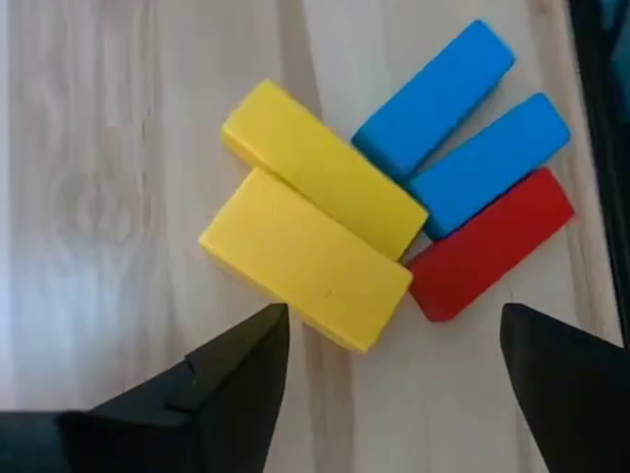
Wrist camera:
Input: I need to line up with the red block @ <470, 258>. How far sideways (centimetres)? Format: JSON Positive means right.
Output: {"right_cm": 3.4}
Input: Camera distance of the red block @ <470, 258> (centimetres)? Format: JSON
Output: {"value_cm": 16.4}
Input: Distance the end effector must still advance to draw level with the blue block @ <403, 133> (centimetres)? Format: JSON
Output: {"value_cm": 7.3}
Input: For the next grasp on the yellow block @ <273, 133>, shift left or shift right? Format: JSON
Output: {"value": "left"}
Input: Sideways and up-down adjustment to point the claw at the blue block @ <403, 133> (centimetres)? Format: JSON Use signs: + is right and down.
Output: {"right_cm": 0.9, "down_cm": -3.9}
